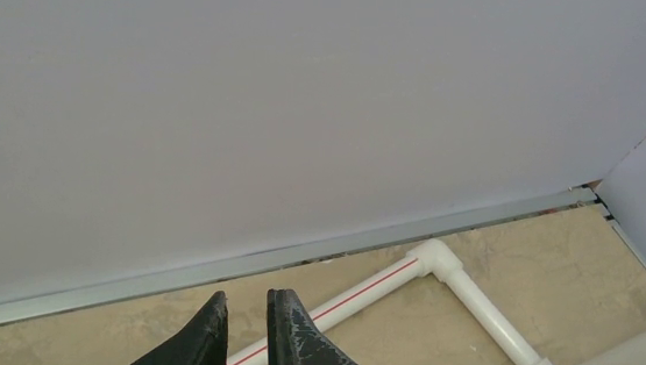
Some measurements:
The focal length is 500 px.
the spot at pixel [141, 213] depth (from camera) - 45 centimetres.
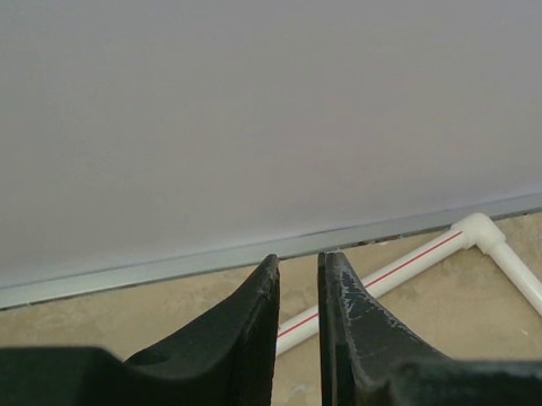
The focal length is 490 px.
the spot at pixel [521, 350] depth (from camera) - 50 centimetres.
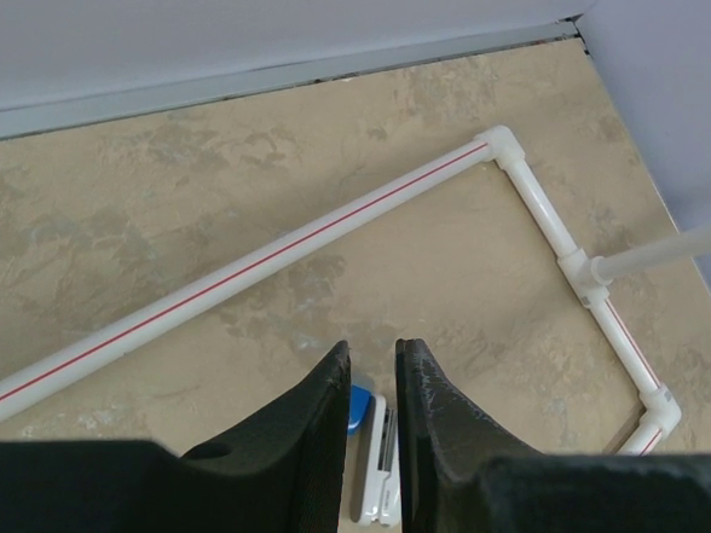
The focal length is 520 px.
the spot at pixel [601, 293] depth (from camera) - 58 centimetres.
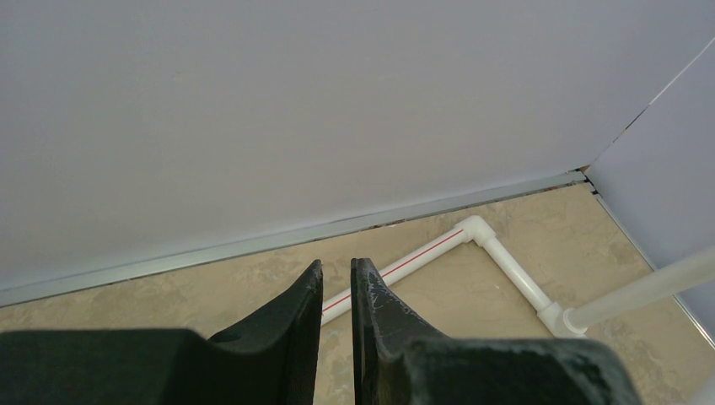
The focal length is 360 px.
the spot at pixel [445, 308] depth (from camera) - 52 centimetres.
